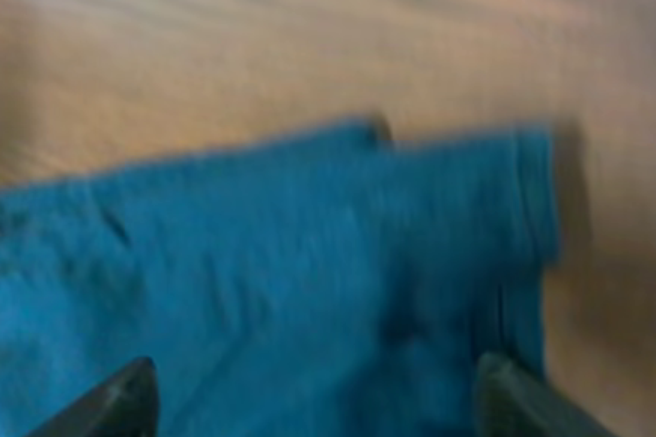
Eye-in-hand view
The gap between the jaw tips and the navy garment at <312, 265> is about 119 mm.
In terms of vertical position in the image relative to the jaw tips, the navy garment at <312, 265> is further up.
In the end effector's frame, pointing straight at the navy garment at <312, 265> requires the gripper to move down.
